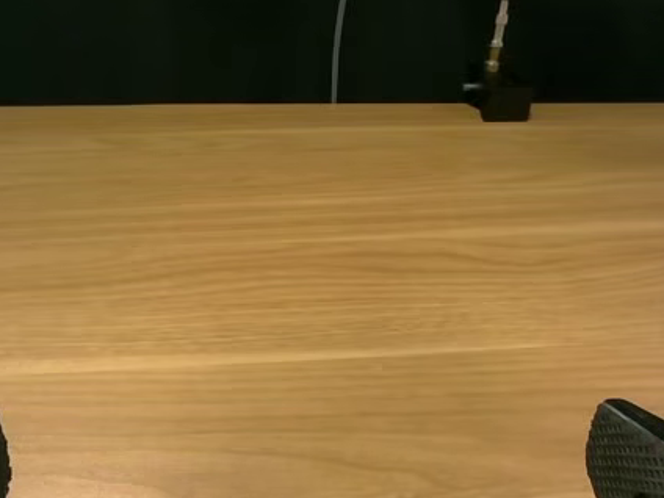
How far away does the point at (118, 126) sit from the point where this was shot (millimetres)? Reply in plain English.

The estimated depth of the point at (118, 126) from the camera is 536 millimetres.

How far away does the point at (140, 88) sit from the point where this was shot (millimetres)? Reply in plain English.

The estimated depth of the point at (140, 88) from the camera is 667 millimetres.

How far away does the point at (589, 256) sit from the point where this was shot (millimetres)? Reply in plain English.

The estimated depth of the point at (589, 256) from the camera is 412 millimetres.

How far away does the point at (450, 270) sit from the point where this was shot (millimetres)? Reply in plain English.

The estimated depth of the point at (450, 270) from the camera is 388 millimetres.

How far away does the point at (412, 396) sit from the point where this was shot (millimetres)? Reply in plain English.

The estimated depth of the point at (412, 396) from the camera is 299 millimetres.

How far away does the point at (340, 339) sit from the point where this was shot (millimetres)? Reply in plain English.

The estimated depth of the point at (340, 339) from the camera is 328 millimetres.

